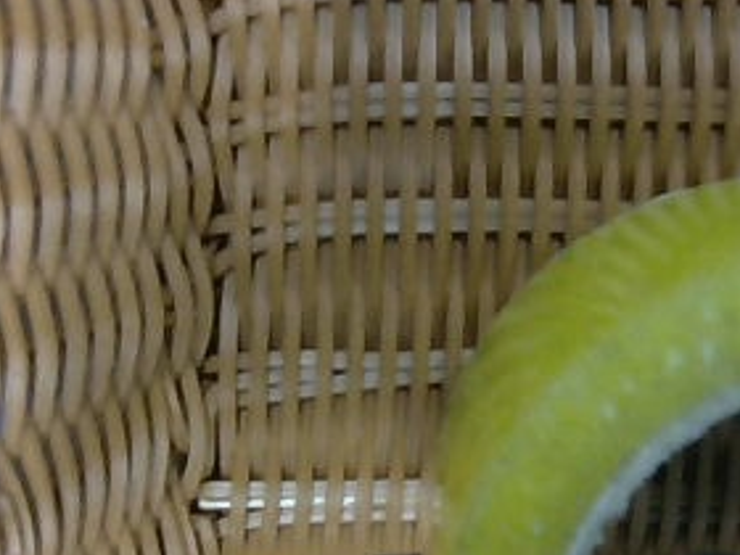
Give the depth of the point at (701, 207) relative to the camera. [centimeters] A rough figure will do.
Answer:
I'd say 17cm.
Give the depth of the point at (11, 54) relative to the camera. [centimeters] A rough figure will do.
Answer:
I'd say 16cm.
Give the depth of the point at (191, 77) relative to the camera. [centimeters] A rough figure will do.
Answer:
I'd say 19cm.
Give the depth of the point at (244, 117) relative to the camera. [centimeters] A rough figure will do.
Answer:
I'd say 20cm.
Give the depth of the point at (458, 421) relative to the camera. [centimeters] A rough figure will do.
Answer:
I'd say 18cm.
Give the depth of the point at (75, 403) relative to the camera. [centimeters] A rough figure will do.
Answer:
I'd say 18cm.
